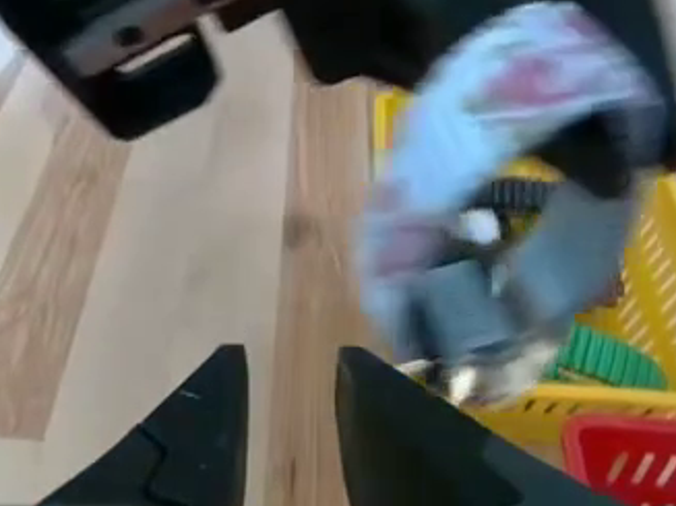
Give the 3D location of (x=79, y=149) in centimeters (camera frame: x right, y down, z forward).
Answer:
(-14.5, -5.8, 36.1)

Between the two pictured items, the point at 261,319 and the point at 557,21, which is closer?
the point at 557,21

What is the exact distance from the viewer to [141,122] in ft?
0.555

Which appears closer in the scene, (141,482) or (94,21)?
(141,482)

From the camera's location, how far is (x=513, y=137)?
0.095m

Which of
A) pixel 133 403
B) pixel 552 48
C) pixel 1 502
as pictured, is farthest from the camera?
pixel 133 403

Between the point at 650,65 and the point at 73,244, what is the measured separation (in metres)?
0.273

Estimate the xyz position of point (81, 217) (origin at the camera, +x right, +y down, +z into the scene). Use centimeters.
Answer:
(-13.0, -1.8, 32.5)

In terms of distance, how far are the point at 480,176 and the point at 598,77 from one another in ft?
0.065

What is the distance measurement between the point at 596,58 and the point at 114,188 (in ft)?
0.945

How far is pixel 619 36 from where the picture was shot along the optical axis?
10.5cm

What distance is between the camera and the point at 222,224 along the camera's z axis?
32.8 cm

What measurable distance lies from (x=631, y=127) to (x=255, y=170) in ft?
0.893

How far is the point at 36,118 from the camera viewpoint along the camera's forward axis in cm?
37.8

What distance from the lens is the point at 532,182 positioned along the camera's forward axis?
29.7cm

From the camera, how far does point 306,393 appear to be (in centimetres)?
26.9

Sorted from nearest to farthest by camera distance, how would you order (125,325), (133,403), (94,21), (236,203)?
1. (94,21)
2. (133,403)
3. (125,325)
4. (236,203)

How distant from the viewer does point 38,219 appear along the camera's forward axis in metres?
0.323

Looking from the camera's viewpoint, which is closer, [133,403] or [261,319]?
[133,403]

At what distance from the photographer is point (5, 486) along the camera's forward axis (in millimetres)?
232

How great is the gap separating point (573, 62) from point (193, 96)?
102 millimetres

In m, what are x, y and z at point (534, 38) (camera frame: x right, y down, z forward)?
(0.027, -0.030, 0.099)
